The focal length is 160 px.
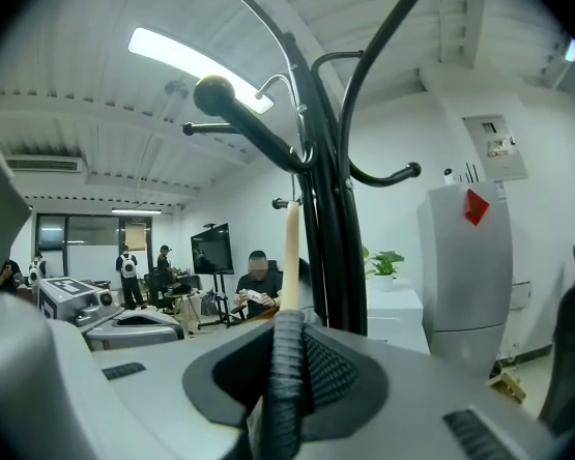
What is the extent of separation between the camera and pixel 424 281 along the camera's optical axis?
97.9 cm

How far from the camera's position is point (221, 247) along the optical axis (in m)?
2.100

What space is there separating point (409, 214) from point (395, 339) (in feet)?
3.613

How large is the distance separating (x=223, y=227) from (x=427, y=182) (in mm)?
2355

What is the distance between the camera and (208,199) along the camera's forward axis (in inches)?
119.45

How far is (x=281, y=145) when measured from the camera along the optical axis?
0.102 m

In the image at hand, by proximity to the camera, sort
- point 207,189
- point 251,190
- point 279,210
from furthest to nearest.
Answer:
point 207,189
point 251,190
point 279,210

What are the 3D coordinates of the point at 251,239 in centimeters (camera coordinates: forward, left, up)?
(222.7, 52.7, -14.0)

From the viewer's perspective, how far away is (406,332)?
41.4 cm

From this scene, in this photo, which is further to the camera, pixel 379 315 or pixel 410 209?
pixel 410 209

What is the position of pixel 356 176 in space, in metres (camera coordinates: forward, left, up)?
(0.160, -0.076, 0.059)

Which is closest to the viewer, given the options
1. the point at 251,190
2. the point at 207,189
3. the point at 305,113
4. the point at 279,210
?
the point at 305,113

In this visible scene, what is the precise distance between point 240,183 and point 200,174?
105.6 centimetres

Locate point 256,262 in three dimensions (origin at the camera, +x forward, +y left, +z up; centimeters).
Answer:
(145.2, 29.8, -31.1)

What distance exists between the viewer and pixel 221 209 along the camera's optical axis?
2.715 meters

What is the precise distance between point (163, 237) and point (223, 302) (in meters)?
2.984

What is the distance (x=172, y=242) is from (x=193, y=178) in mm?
2168

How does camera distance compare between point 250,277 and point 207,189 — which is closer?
point 250,277

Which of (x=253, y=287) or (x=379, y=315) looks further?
(x=253, y=287)

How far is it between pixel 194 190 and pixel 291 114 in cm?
276.5

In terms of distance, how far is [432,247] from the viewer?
28.53 inches

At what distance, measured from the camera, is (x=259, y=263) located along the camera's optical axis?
4.771 feet

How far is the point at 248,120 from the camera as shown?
0.082 metres
